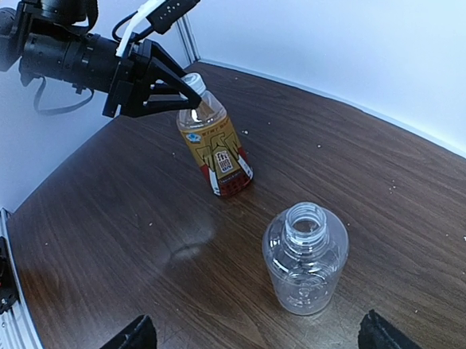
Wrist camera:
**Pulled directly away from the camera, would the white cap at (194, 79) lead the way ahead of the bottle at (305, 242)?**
yes

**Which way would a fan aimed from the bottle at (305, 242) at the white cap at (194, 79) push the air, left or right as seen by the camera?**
left

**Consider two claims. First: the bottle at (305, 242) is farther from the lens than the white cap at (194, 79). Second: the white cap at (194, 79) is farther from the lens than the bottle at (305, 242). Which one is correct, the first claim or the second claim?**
the second claim

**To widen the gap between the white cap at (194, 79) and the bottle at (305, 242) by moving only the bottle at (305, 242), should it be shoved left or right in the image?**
right

